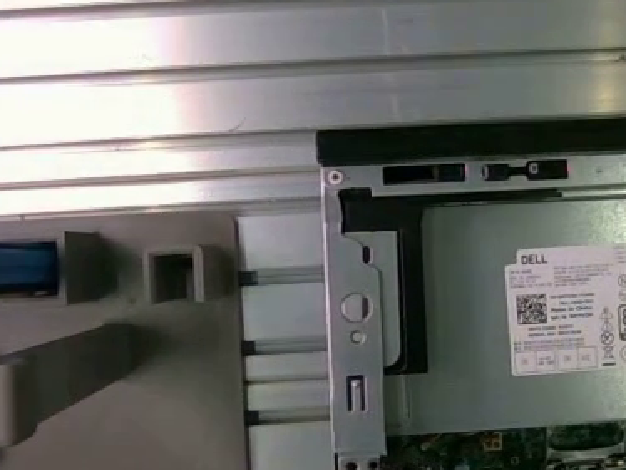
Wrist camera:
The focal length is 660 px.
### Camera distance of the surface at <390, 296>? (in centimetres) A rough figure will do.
21 centimetres

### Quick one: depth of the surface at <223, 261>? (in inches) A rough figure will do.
15 inches

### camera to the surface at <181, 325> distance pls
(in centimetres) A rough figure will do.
38 centimetres

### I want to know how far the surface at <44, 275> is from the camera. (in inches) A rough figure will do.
13 inches

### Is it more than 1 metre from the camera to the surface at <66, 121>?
no

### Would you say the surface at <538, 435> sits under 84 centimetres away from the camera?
yes

